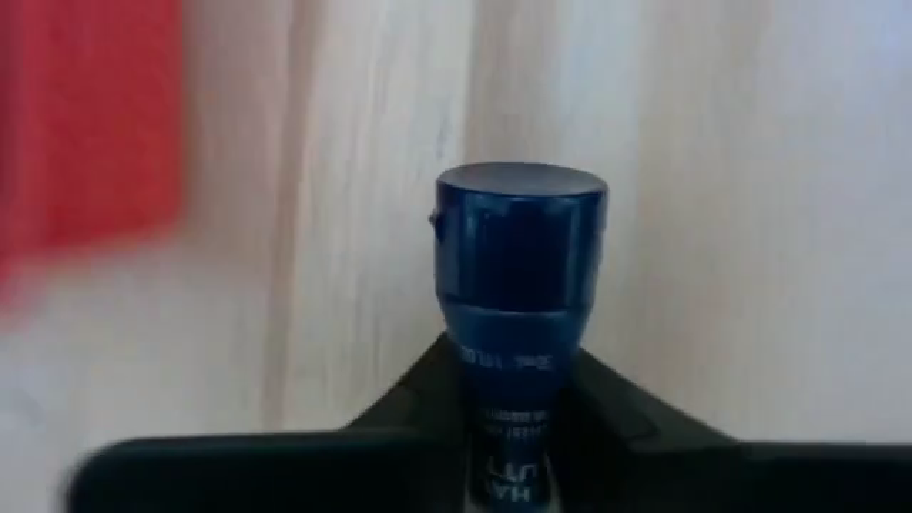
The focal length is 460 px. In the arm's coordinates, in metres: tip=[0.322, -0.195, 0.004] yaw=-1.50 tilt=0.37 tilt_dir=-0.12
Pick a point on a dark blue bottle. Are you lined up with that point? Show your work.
Dark blue bottle: at (520, 278)
Spot straight below the gripper: (502, 341)
Gap right in the image ≈ -0.003 m
Gap up in the image ≈ 0.016 m
Image right, in the arm's axes = (cos(yaw), sin(yaw)) = (cos(-1.50), sin(-1.50)) = (0.071, -0.997)
Image up, in the arm's axes = (-sin(yaw), cos(yaw)) = (0.997, 0.071)
Move = gap right × image right + gap up × image up = -0.003 × (0.071, -0.997) + 0.016 × (0.997, 0.071) = (0.016, 0.004) m
New position = tip + move = (0.322, -0.195) + (0.016, 0.004) = (0.338, -0.191) m
Distance to move = √(0.016² + 0.004²) = 0.016 m
Lined up (within 0.02 m)? 0.016 < 0.02, so yes
